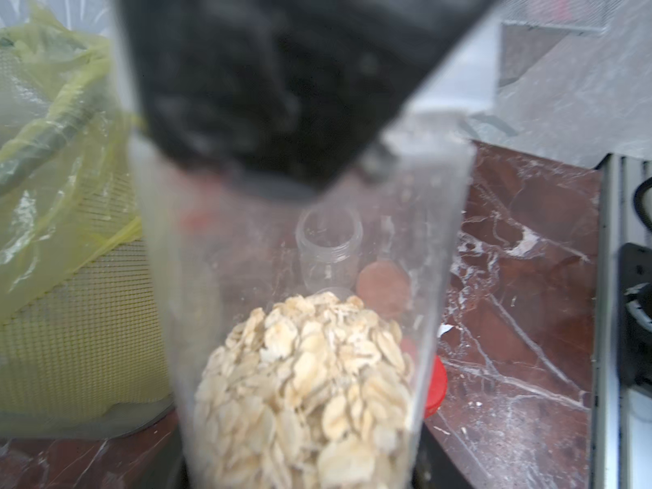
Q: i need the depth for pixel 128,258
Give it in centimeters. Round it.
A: Roughly 18 centimeters.
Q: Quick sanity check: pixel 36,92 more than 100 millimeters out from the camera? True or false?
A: True.
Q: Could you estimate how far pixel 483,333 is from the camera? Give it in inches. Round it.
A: Roughly 14 inches.
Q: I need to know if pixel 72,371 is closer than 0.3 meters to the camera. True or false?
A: True.
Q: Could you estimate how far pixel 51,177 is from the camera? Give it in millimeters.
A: Roughly 113 millimeters.
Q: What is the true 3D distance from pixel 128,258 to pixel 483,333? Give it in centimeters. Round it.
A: Roughly 38 centimeters.
